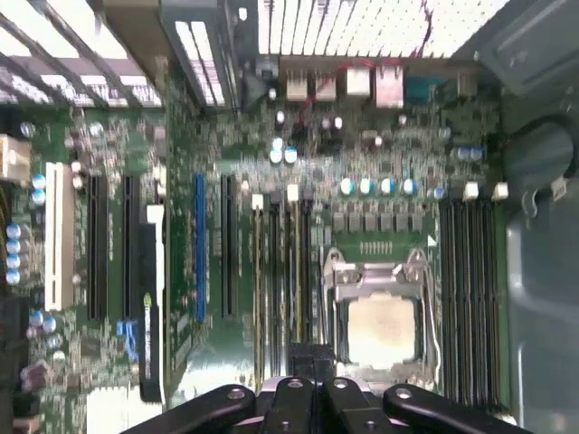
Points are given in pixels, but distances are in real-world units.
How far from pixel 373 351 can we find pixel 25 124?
26.3 cm

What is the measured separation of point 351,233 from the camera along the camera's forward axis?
0.23 metres

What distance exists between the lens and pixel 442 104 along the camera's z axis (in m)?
0.24

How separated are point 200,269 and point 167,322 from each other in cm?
6.8

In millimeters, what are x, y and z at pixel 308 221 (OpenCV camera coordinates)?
(12, 0, 231)

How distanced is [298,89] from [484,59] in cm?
10.6

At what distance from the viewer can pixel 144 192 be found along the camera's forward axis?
22.7 centimetres

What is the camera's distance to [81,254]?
0.22 m

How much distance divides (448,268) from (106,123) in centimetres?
24.1

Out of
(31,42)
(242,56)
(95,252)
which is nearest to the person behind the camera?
(31,42)

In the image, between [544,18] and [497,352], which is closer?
[544,18]

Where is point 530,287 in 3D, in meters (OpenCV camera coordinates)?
(0.155, 0.042, 0.227)

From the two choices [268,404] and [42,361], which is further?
[42,361]

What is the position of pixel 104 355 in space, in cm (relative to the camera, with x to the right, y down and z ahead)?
(-11.6, 8.4, 22.2)

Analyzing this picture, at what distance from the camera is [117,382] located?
221 millimetres

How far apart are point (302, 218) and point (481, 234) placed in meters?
0.12

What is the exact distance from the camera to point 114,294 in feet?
0.73

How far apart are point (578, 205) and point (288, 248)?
0.17 metres

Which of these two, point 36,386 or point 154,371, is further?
point 36,386

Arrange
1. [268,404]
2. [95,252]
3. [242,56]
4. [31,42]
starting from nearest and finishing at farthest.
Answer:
[268,404] < [31,42] < [242,56] < [95,252]

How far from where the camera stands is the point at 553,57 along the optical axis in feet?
0.54

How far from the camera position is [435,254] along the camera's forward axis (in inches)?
9.42

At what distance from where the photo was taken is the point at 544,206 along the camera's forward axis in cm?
21.5
